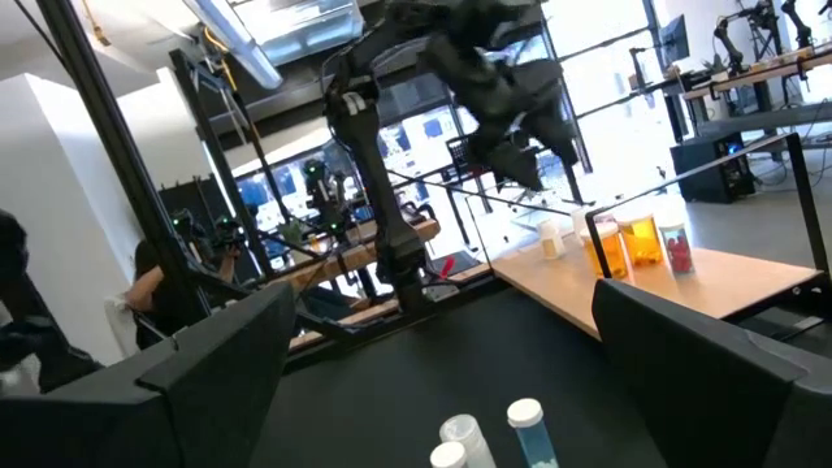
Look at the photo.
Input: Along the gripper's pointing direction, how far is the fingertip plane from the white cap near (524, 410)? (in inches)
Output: Approx. 6.4 inches.
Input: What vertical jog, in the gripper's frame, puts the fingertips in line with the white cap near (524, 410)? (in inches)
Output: 7.4 inches down.
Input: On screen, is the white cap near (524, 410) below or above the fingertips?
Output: Below.
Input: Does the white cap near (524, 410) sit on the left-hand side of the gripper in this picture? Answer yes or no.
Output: no
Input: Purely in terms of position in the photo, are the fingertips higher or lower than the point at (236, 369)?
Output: Higher.
